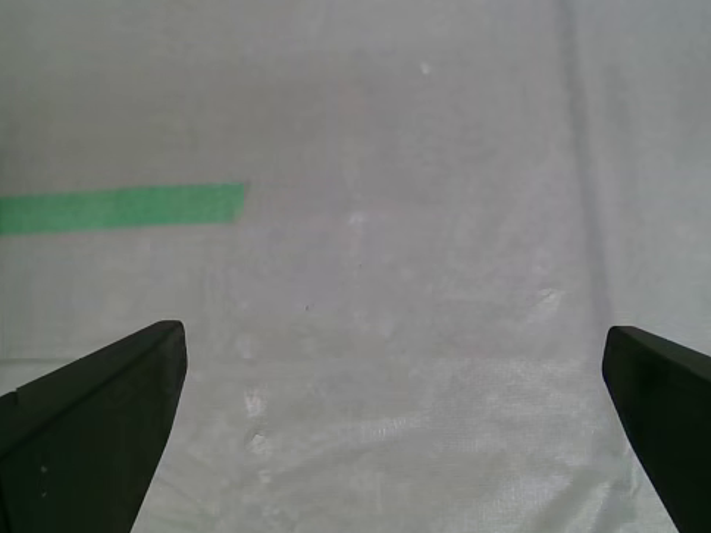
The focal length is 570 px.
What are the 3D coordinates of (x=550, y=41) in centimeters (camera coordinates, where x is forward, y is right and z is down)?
(27.7, 9.7, -11.2)

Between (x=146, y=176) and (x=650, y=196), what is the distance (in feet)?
0.791

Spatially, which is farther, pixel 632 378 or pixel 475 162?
pixel 475 162

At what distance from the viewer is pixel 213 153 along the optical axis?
0.270 metres

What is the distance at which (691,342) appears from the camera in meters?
0.263

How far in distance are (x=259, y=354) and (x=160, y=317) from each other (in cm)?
4.9

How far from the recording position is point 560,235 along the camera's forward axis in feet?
0.878

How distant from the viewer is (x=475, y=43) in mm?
277

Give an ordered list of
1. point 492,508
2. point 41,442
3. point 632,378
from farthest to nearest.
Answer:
point 492,508 > point 632,378 > point 41,442

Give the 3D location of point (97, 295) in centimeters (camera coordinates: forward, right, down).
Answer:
(26.2, -12.0, 1.4)

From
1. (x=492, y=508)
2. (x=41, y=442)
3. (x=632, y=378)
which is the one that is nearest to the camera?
(x=41, y=442)

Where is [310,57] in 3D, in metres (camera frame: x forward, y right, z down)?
(0.275, -0.022, -0.103)

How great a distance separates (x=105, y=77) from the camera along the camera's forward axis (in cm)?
27.3

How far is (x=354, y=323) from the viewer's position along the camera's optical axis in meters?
0.262

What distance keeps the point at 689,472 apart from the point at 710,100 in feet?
0.833

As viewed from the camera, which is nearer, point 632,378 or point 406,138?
point 632,378

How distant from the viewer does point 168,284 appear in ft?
0.863

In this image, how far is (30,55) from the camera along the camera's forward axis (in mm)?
274

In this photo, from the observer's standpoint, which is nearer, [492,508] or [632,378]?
[632,378]

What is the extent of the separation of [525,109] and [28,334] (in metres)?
0.258

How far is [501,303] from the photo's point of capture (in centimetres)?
26.4

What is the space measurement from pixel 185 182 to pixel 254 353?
0.087m

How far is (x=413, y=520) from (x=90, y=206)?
0.207 m
